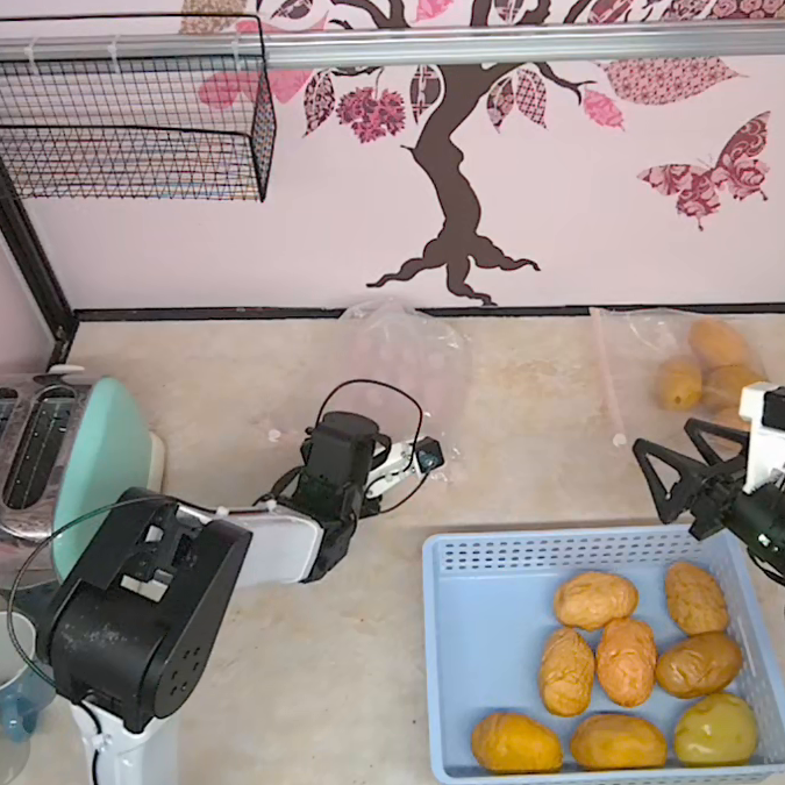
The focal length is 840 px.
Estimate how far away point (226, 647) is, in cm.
92.4
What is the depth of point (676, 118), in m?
1.055
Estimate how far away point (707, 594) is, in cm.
89.7
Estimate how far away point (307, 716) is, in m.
0.872
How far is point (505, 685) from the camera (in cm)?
87.9
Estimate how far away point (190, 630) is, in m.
0.523
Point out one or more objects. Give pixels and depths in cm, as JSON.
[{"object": "yellow green potato", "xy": [719, 723], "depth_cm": 82.2}, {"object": "black wire basket", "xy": [178, 128], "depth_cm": 80.3}]
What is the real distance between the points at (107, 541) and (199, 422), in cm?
56.8
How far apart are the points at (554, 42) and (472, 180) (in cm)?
23.6
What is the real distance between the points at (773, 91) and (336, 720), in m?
0.893
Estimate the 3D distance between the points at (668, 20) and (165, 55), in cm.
55.8
